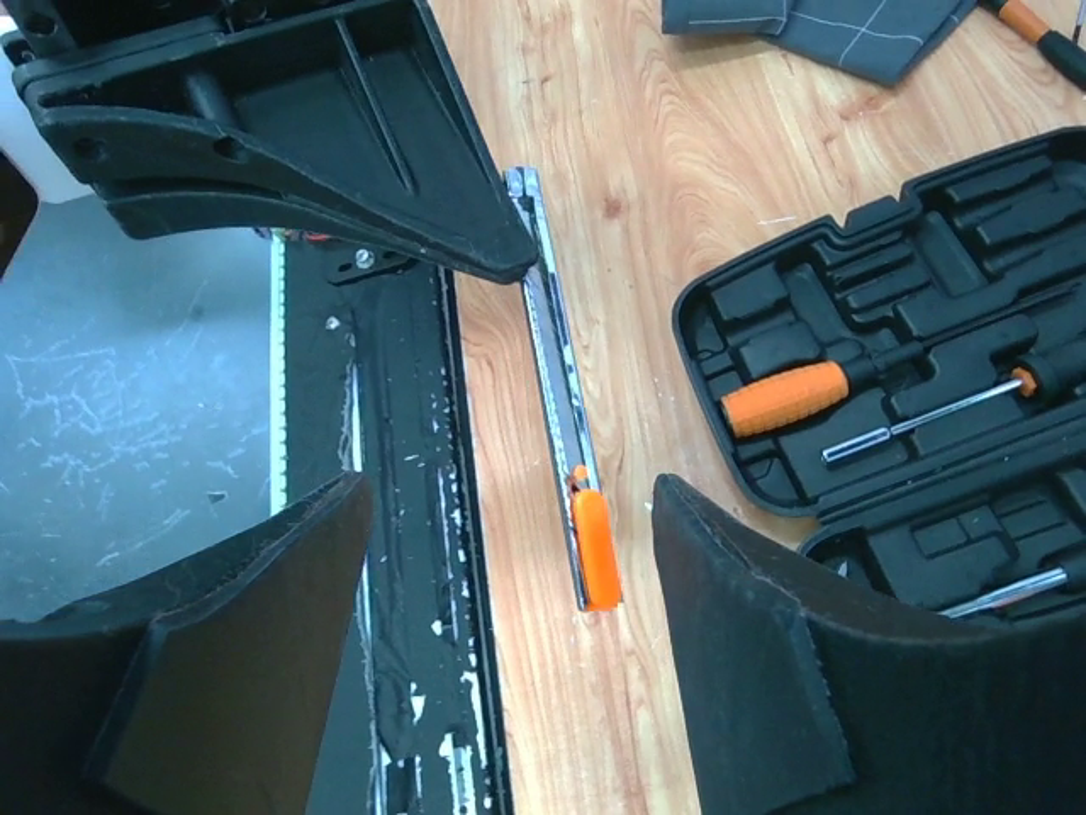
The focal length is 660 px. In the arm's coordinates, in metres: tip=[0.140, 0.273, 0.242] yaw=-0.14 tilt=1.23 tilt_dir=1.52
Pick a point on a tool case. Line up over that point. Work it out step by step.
Tool case: at (959, 508)
Spot straight below the gripper: (620, 582)
Offset right in the image ≈ 0.164 m
Offset up in the image ≈ 0.027 m
Image right, in the arm's axes = (cos(yaw), sin(yaw)) = (cos(-0.14), sin(-0.14)) = (0.990, -0.140)
Image up, in the arm's axes = (-sin(yaw), cos(yaw)) = (0.140, 0.990)
Move = offset right × image right + offset up × image up = 0.164 × (0.990, -0.140) + 0.027 × (0.140, 0.990) = (0.166, 0.004) m
New position = tip + move = (0.140, 0.273) + (0.166, 0.004) = (0.306, 0.277) m
Length of the move = √(0.166² + 0.004²) = 0.166 m
Already lined up (within 0.02 m)? 0.166 ≥ 0.02, so no
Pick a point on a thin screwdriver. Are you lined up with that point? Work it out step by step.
Thin screwdriver: at (1046, 374)
Spot straight below the gripper: (620, 582)
Offset right in the image ≈ 0.210 m
Offset up in the image ≈ 0.088 m
Image right, in the arm's axes = (cos(yaw), sin(yaw)) = (cos(-0.14), sin(-0.14)) = (0.990, -0.140)
Image up, in the arm's axes = (-sin(yaw), cos(yaw)) = (0.140, 0.990)
Move = offset right × image right + offset up × image up = 0.210 × (0.990, -0.140) + 0.088 × (0.140, 0.990) = (0.220, 0.058) m
New position = tip + move = (0.140, 0.273) + (0.220, 0.058) = (0.360, 0.331) m
Length of the move = √(0.220² + 0.058²) = 0.228 m
Lined up (within 0.02 m)? 0.228 ≥ 0.02, so no
